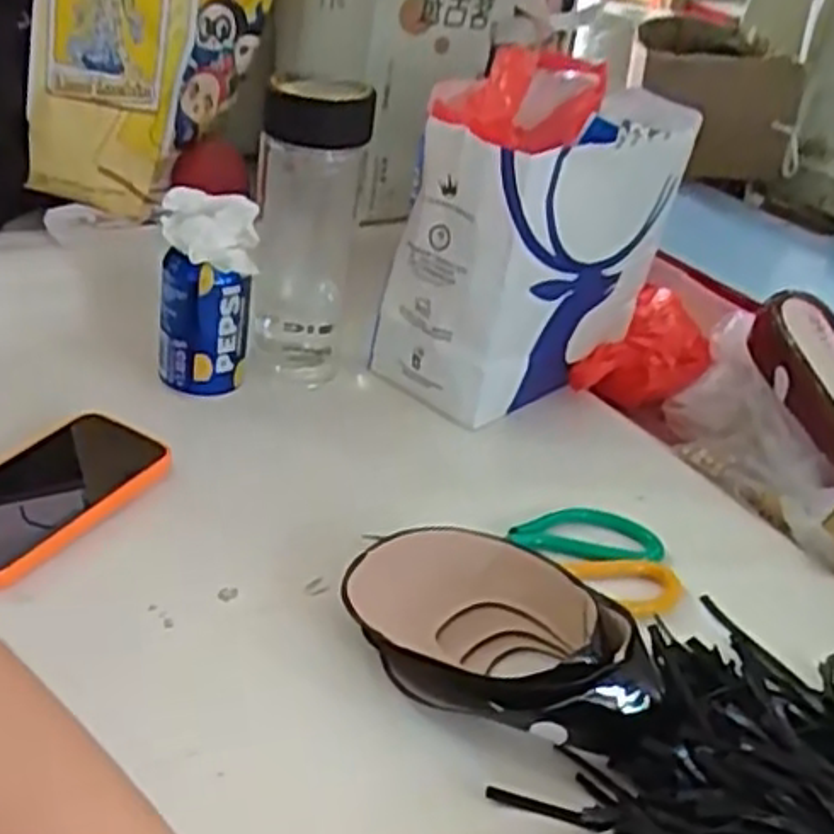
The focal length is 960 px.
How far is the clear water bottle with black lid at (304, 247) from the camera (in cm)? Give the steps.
Edges: (322, 79), (286, 374)
Physical size ~ 22.2 cm
Size in the image = sqrt((322 - 286)**2 + (374 - 79)**2) = 297 px
Depth = focal length * physical size / size in the image = 960 * 22.2 / 297 = 71.8 cm
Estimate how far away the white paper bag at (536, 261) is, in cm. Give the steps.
Edges: (609, 94), (491, 424)
Physical size ~ 27.2 cm
Size in the image = sqrt((609 - 491)**2 + (424 - 94)**2) = 350 px
Depth = focal length * physical size / size in the image = 960 * 27.2 / 350 = 74.6 cm
